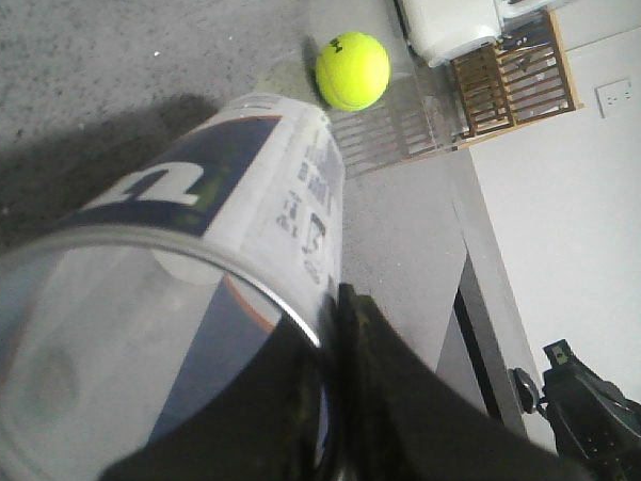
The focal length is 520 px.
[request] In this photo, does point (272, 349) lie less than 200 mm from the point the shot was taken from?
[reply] yes
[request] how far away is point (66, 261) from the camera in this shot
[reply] 138 mm
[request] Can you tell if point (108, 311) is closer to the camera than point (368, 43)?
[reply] yes
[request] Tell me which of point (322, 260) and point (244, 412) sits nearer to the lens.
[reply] point (244, 412)
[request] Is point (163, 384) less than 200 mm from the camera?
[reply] yes
